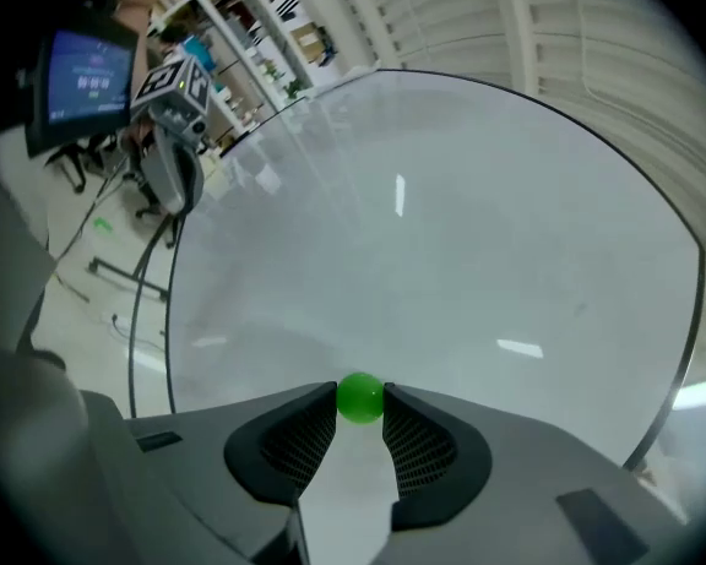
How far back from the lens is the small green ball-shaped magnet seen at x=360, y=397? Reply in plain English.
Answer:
Roughly 96 millimetres.
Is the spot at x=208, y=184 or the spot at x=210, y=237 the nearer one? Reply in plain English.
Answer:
The spot at x=210, y=237.
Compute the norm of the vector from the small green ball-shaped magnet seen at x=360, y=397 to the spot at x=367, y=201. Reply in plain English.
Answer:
They're about 199 millimetres apart.
